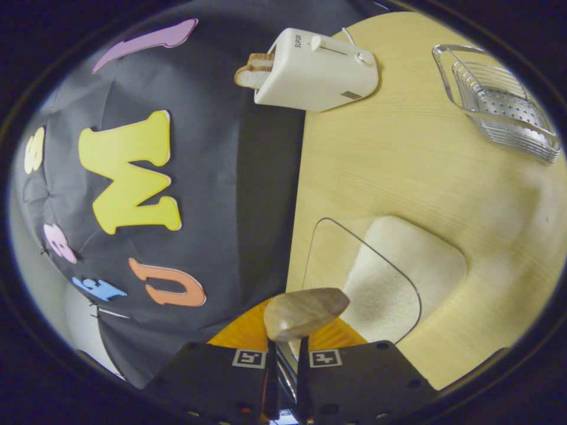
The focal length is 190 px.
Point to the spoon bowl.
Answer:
(304, 311)

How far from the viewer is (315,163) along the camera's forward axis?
47.7cm

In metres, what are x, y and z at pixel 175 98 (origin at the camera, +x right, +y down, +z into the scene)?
(-0.237, -0.297, 0.310)

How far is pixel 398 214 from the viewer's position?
0.260 m

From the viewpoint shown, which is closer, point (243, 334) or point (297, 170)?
point (243, 334)

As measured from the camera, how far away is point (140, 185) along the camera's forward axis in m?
0.399

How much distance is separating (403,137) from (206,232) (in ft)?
1.779

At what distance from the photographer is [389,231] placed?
9.82 inches

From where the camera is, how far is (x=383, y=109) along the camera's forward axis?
0.251m

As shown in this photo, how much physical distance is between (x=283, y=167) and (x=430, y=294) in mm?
465

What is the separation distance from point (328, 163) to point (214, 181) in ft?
0.924

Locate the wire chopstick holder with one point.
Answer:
(501, 112)

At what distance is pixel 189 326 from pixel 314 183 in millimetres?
990

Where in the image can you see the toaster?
[318, 71]

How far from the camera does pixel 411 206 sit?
235mm

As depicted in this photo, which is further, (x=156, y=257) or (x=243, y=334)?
(x=156, y=257)

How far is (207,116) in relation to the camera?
0.369 metres

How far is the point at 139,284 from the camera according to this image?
567mm

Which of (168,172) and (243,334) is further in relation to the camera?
(168,172)

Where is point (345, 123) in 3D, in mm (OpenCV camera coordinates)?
(125, -211, 351)
